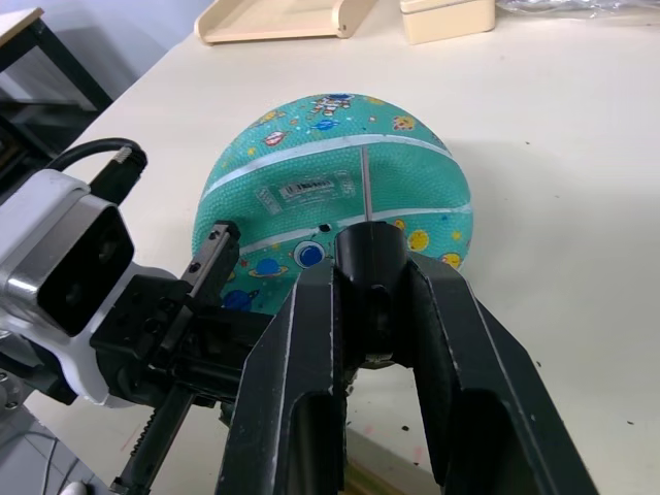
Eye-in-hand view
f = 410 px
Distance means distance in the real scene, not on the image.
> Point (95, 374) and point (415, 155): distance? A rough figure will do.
18 centimeters
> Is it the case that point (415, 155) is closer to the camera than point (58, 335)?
No
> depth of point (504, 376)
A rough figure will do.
6 centimeters
